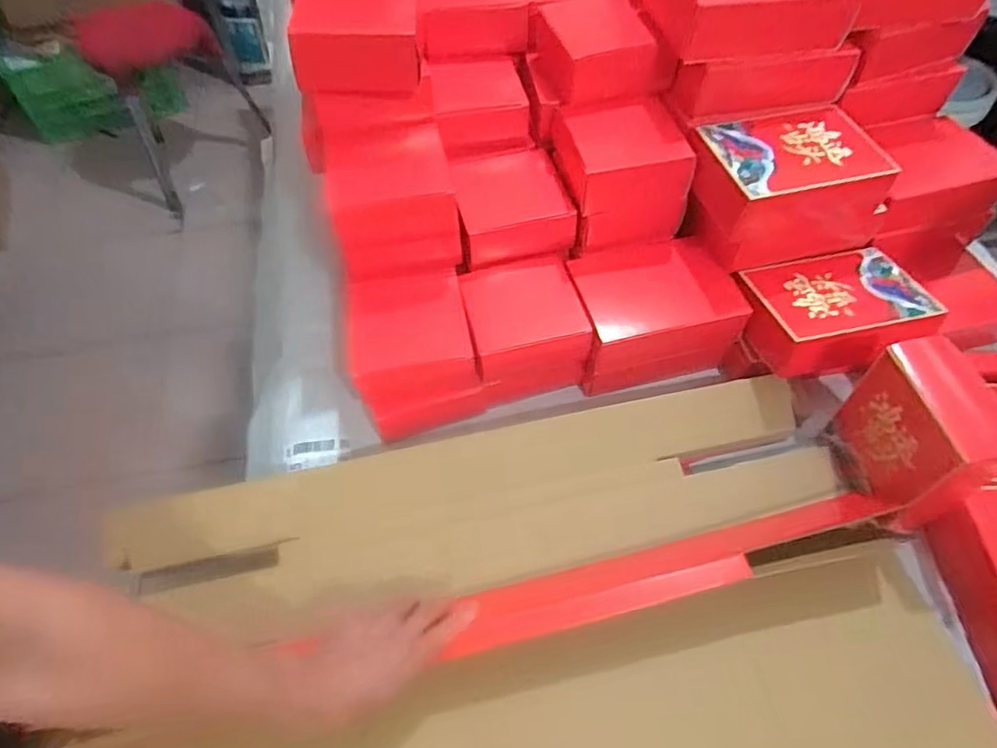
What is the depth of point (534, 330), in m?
0.636
